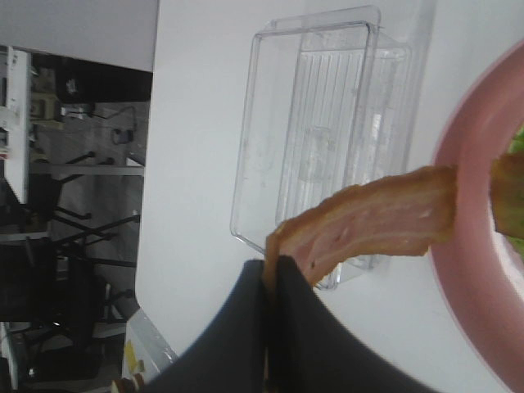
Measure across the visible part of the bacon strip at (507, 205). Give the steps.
Physical span ≈ 4.2 cm
Edge pixels: (507, 154), (507, 235)
Span in pixels = 235 − 154 = 81 px
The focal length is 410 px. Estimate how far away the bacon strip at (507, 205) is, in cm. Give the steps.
Distance = focal length × physical span ÷ span in pixels = 410 × 4.2 ÷ 81 = 21.3 cm
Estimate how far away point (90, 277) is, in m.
2.115
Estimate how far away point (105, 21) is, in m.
0.605
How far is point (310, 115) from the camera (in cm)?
37.5
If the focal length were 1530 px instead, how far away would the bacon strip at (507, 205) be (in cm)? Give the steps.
Distance = focal length × physical span ÷ span in pixels = 1530 × 4.2 ÷ 81 = 79.3 cm
